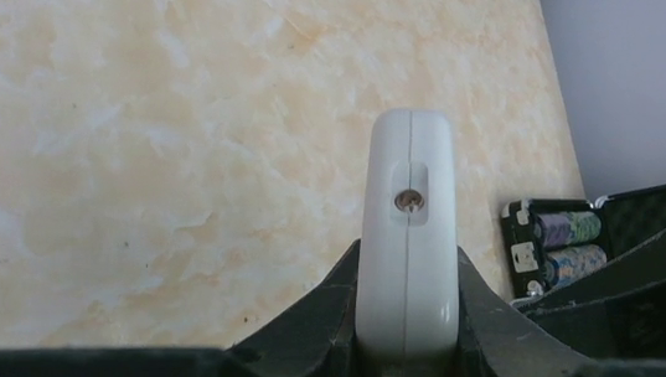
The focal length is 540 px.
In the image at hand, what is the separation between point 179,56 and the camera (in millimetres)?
333

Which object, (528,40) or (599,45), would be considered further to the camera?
(599,45)

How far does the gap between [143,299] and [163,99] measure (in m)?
0.112

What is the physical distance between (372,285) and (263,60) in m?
0.310

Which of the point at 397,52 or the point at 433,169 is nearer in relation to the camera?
the point at 433,169

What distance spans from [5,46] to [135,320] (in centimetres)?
14.2

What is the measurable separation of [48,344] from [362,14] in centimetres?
34.9

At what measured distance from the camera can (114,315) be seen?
0.272m

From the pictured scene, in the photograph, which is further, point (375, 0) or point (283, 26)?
point (375, 0)

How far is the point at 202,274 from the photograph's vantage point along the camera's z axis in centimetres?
30.9

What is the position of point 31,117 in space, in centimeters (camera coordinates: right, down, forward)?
(-13.9, -3.3, 26.9)

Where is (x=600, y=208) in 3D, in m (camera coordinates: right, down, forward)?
(0.357, 0.027, 0.673)

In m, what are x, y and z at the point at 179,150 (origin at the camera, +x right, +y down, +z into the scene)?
(-0.085, -0.021, 0.317)

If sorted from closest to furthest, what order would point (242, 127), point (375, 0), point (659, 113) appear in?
point (242, 127) → point (375, 0) → point (659, 113)

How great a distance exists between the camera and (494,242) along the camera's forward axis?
54.3 cm

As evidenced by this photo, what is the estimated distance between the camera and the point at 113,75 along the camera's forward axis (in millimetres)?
301

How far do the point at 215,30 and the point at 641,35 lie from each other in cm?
70.5

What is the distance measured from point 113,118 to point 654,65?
0.776 m

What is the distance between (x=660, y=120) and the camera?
2.457 ft

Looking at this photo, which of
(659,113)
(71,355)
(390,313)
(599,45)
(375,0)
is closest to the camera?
(71,355)

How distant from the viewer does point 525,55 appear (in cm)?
72.7

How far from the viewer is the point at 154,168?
1.000ft

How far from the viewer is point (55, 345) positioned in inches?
10.13
